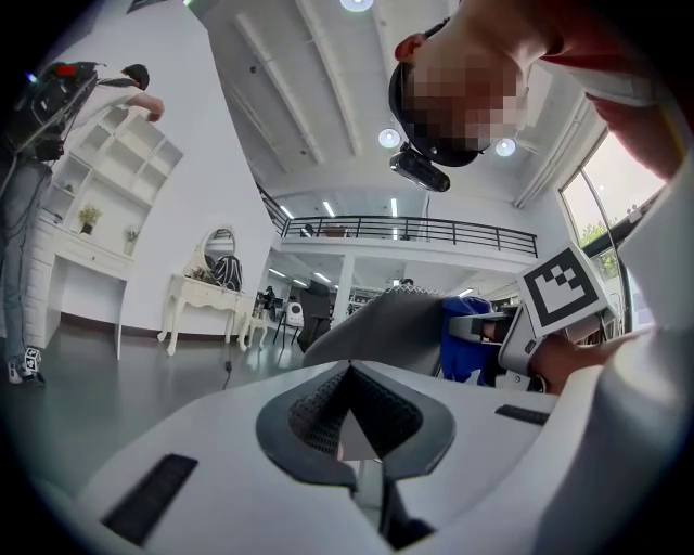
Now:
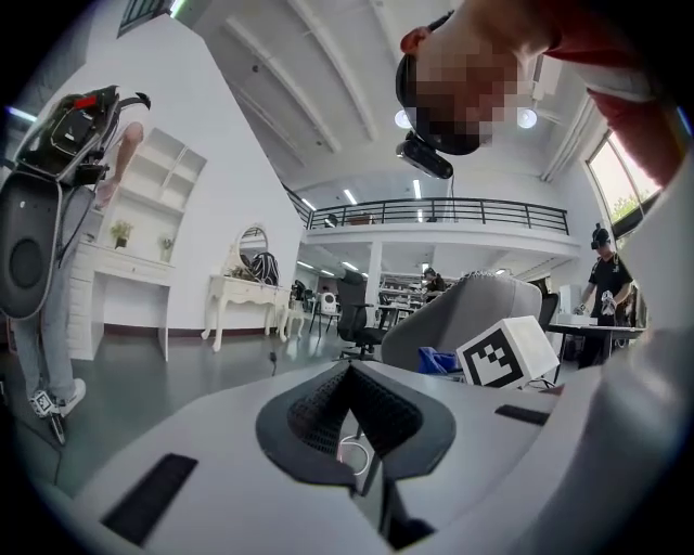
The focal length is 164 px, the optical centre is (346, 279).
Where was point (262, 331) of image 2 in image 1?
[222, 338]
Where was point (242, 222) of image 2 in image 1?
[211, 222]
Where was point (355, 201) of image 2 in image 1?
[333, 213]
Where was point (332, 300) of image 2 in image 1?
[298, 311]
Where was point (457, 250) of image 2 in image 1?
[427, 269]
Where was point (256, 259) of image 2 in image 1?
[219, 262]
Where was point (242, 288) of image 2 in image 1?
[202, 291]
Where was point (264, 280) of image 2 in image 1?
[225, 284]
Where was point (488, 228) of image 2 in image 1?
[459, 248]
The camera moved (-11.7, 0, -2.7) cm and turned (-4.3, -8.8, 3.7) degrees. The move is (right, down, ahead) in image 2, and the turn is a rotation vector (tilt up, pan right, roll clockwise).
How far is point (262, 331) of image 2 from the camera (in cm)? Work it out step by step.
Match in image 1: (222, 338)
Lens distortion: too large to triangulate
Estimated depth ≈ 239.2 cm
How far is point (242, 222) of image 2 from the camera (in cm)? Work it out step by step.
Match in image 1: (211, 222)
Lens distortion: too large to triangulate
Estimated depth ≈ 194.4 cm
